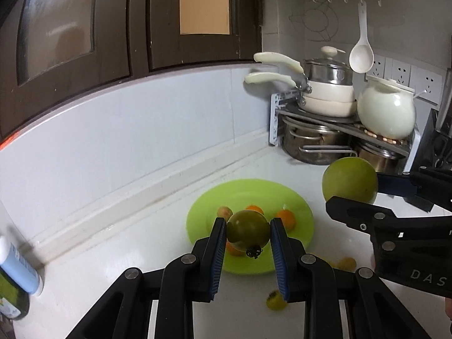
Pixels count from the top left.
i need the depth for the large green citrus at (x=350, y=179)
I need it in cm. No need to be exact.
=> About 13cm
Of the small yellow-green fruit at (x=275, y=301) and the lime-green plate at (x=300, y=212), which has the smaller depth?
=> The small yellow-green fruit
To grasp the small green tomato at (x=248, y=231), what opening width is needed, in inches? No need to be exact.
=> About 1in
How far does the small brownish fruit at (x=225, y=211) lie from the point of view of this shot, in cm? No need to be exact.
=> About 33cm
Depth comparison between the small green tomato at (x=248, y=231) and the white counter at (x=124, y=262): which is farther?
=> The white counter
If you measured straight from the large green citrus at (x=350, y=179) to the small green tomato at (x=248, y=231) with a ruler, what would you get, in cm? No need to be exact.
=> About 8cm
